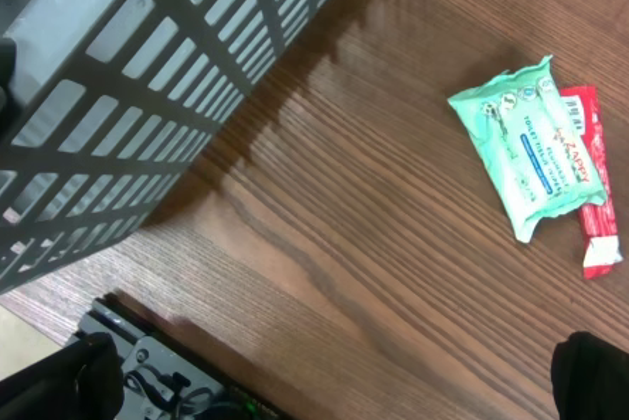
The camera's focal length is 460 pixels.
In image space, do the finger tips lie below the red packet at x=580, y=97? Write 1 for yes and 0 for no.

1.

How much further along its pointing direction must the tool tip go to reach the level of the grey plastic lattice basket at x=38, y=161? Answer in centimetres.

About 7.5 centimetres along the axis.

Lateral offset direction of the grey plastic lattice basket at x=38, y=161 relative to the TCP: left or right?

Left, as far as I can tell.

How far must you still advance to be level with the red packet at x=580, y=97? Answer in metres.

Approximately 0.296 metres.

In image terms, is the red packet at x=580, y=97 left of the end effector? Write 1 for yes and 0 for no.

0

